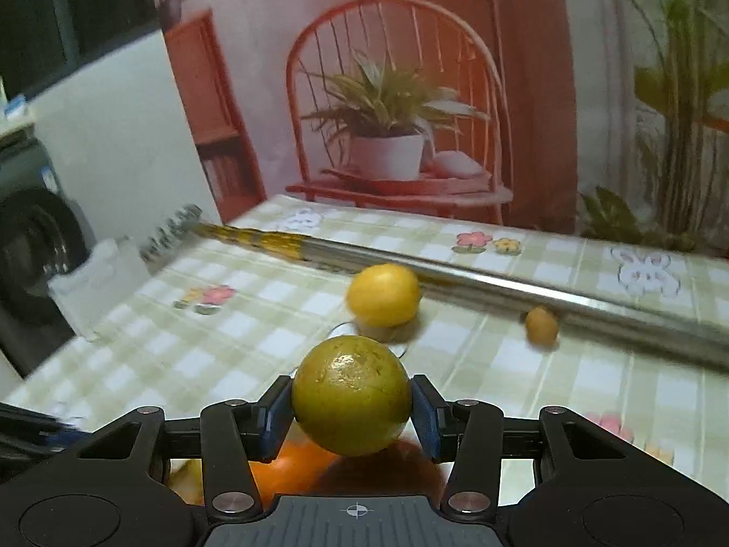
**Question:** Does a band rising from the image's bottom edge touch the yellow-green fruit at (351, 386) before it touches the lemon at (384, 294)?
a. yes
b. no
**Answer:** a

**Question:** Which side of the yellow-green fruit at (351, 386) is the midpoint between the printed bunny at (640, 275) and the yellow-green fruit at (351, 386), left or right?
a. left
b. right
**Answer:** b

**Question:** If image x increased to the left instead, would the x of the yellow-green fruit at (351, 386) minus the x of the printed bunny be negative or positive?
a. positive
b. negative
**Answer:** a

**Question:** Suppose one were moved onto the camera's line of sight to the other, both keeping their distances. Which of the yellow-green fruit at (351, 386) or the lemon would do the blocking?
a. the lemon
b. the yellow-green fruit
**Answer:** b

